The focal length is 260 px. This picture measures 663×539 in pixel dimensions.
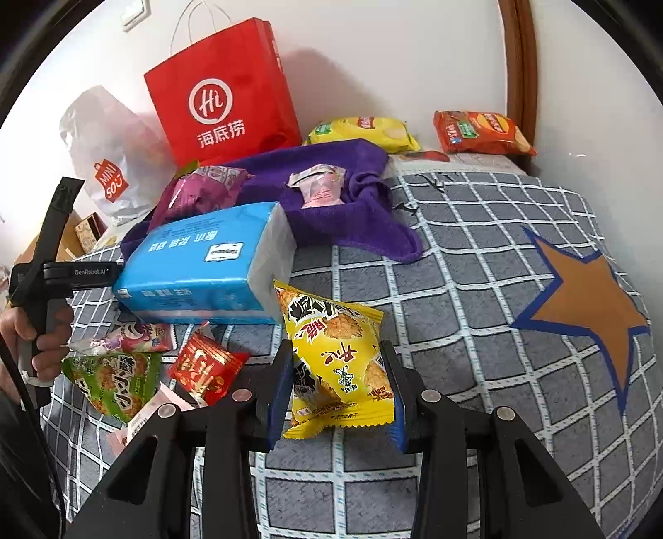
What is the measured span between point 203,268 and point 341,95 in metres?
0.45

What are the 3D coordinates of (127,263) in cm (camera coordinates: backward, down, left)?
(-17.8, -1.7, 19.6)

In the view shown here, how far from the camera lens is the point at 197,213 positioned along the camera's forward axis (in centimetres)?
23.0

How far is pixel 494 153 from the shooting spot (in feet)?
1.16

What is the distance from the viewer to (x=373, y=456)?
108 mm

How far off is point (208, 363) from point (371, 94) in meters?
0.52

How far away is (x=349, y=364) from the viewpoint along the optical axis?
9.9 centimetres

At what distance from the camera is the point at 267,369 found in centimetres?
9.4

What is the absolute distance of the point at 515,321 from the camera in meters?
0.14

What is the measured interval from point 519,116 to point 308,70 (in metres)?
0.45

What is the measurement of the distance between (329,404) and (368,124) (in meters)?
0.42

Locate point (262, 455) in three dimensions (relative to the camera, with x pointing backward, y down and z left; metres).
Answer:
(-0.115, 0.097, 0.042)

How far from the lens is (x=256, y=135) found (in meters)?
0.35

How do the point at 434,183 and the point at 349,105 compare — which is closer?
the point at 434,183

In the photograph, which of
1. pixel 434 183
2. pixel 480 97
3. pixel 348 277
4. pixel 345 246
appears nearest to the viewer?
pixel 348 277

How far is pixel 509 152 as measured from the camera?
0.34m

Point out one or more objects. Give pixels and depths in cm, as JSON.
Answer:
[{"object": "yellow snack packet", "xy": [335, 356], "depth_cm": 10.1}]

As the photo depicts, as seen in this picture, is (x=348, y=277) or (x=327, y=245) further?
(x=327, y=245)
